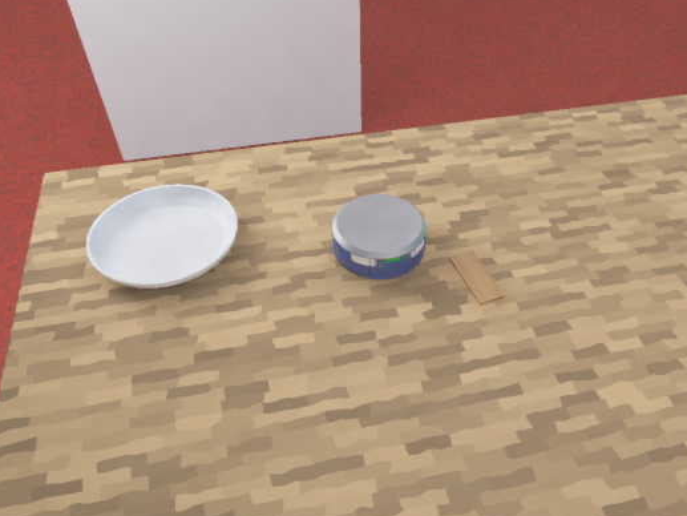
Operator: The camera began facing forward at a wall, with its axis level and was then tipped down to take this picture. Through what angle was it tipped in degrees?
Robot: 46
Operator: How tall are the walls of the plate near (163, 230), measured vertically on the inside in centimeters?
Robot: 1.5
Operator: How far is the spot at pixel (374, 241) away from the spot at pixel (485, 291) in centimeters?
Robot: 10.7
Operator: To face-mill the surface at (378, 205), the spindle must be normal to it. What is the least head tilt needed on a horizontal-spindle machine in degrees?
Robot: 90
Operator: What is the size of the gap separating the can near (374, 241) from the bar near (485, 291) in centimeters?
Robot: 2.3
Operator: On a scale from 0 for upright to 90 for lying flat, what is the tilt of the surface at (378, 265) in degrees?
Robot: 1
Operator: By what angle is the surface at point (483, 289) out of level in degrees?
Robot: 0
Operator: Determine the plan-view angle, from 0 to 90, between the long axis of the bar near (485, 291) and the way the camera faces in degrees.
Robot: 18
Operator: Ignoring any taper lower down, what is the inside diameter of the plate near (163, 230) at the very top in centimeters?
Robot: 12.6
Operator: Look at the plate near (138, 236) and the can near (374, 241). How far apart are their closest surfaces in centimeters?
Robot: 8.8
